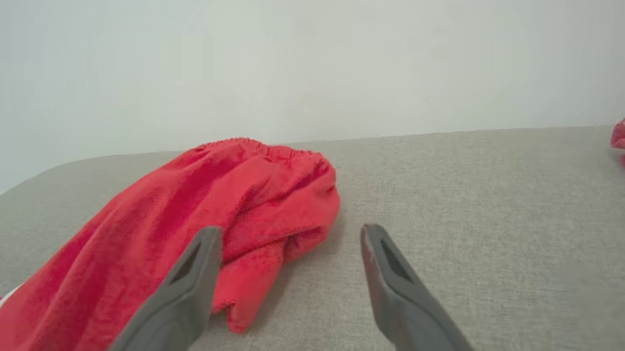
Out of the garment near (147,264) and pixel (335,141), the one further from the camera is pixel (335,141).
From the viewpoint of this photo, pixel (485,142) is 372 mm away.
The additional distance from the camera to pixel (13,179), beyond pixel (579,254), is 705 mm.
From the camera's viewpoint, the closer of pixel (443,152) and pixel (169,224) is pixel (169,224).
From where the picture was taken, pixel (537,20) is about 487 mm away.
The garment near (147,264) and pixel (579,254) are 258 mm apart.
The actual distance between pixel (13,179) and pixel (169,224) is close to 1011 mm.
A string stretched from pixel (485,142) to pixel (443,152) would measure 50 mm.
